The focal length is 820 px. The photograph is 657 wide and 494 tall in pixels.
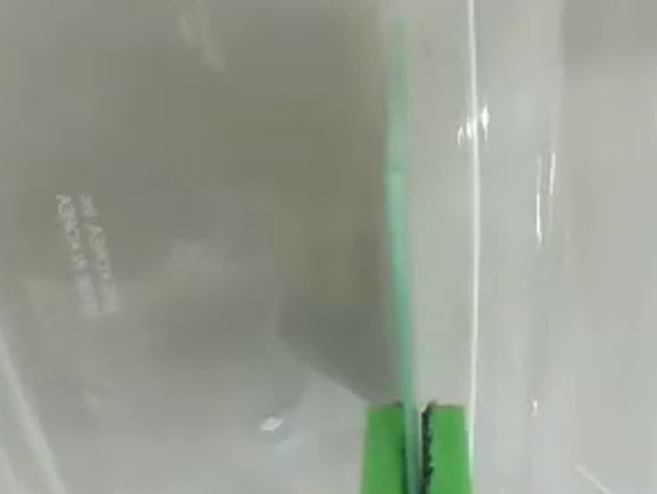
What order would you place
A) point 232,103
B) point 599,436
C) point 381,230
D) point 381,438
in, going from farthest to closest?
point 599,436, point 381,230, point 232,103, point 381,438

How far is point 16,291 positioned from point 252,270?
0.053 meters

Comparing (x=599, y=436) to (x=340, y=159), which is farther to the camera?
(x=599, y=436)

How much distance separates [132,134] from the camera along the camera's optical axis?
16.2 cm

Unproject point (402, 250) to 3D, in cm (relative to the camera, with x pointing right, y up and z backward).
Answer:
(1.7, -0.1, -18.8)

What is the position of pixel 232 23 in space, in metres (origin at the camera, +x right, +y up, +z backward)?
(-0.020, 0.044, -0.158)

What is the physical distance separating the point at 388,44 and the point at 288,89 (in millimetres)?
23

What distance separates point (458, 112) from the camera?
0.598ft

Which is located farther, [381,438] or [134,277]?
[134,277]

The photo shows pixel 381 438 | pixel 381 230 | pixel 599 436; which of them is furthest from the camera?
pixel 599 436

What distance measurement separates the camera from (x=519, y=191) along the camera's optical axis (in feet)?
0.646

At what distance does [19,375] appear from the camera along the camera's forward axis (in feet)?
0.584

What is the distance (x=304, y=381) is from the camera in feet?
0.662

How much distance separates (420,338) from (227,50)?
89 mm

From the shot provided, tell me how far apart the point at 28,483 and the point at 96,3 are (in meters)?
0.118

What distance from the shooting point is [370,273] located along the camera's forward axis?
0.194 m

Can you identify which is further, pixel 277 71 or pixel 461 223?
pixel 461 223

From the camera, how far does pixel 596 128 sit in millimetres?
192

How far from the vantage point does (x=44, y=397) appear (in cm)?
18.3

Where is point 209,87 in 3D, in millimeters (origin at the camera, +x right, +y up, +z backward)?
(-24, 32, -162)

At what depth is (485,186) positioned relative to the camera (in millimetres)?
193

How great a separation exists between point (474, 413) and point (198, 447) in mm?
78
